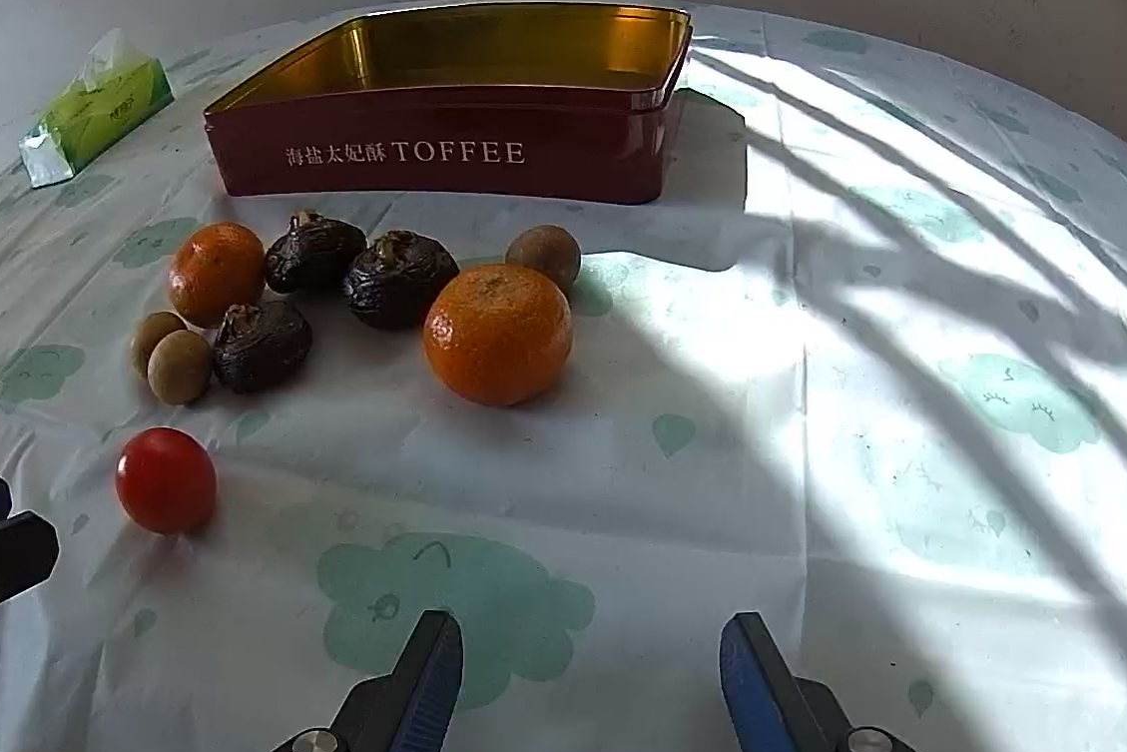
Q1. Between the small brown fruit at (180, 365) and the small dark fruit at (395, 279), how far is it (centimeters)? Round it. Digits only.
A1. 8

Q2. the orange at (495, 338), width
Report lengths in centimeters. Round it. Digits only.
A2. 4

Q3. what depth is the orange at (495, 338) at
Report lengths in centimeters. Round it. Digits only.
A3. 15

